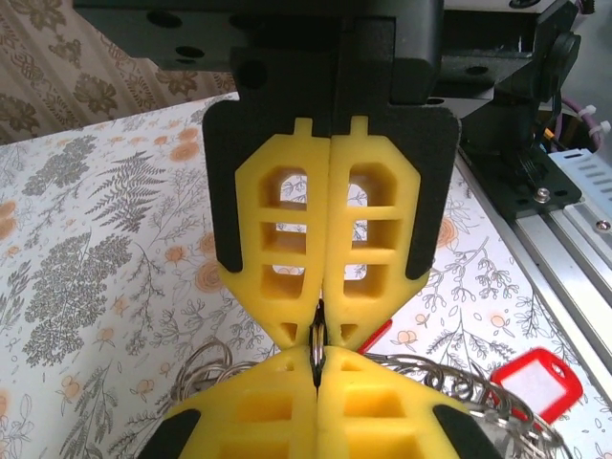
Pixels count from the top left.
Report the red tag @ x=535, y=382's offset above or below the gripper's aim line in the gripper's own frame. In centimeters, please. down by 12.3
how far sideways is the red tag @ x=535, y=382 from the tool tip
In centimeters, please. right by 14.5
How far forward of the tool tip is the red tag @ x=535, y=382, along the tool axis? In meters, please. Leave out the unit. 0.104
